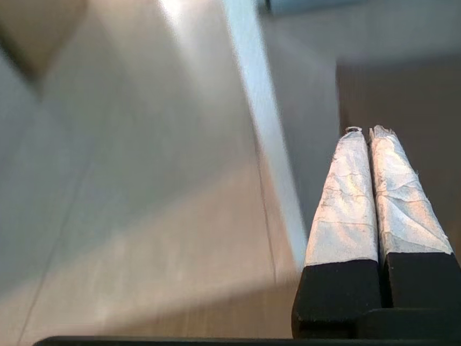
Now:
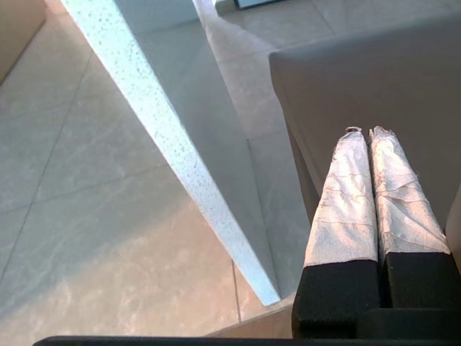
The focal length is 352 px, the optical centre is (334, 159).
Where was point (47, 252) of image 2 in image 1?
[100, 212]
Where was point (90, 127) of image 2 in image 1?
[134, 108]
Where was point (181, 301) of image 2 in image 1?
[223, 260]
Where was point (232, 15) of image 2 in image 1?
[265, 19]
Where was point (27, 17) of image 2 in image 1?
[75, 7]
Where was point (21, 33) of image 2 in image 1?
[69, 22]
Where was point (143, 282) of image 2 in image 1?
[188, 243]
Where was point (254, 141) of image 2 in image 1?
[287, 131]
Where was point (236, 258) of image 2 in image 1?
[286, 216]
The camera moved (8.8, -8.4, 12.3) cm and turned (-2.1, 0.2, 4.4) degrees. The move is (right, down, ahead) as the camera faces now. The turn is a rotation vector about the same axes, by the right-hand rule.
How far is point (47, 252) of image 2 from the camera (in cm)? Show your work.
In image 1: (100, 212)
Lens distortion: small
Without the rotation = (100, 212) rotated by (2.1, -0.2, -4.4) degrees = (104, 217)
Parallax in x = 104 - 47 = 57 px
Pixels from centre = 104 - 334 = -230 px
Depth = (focal length · move right - pixels from centre · move ahead) / parallax = (352 · 8.8 - (-230) · 12.3) / 57 = (3097.6 - (-2829)) / 57 = 5926.6 / 57 = 104.0 cm
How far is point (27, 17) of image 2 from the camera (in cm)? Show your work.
In image 1: (75, 7)
Lens distortion: small
Without the rotation = (75, 7) rotated by (2.1, -0.2, -4.4) degrees = (57, 12)
Parallax in x = 57 - 27 = 30 px
Pixels from centre = 57 - 334 = -277 px
Depth = (focal length · move right - pixels from centre · move ahead) / parallax = (352 · 8.8 - (-277) · 12.3) / 30 = (3097.6 - (-3407.1)) / 30 = 6504.7 / 30 = 216.8 cm
